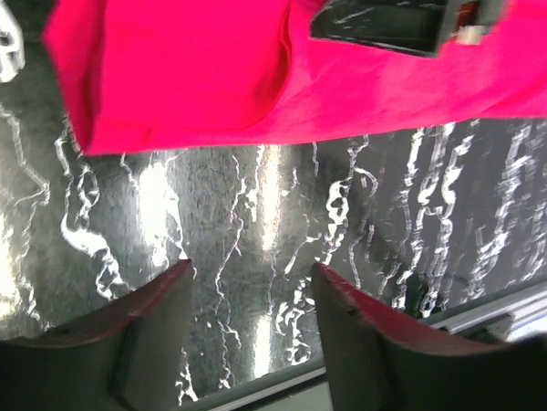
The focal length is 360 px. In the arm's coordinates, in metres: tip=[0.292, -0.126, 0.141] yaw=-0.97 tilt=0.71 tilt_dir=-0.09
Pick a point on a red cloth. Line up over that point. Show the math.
Red cloth: pixel (180, 73)
Where the gripper would land: (166, 195)
Offset right in the image ≈ 0.008 m
Offset up in the image ≈ 0.081 m
Image right, in the arm's axes = (cos(yaw), sin(yaw)) = (cos(-0.97), sin(-0.97)) = (0.565, -0.825)
Image up, in the arm's axes = (-sin(yaw), cos(yaw)) = (0.825, 0.565)
Move = offset right × image right + offset up × image up = 0.008 × (0.565, -0.825) + 0.081 × (0.825, 0.565) = (0.071, 0.039) m
Goal = tip + move = (0.292, -0.126) + (0.071, 0.039) = (0.363, -0.087) m
Length of the move = √(0.071² + 0.039²) = 0.081 m
Lined up before moving (within 0.02 m)? 0.081 ≥ 0.02, so no
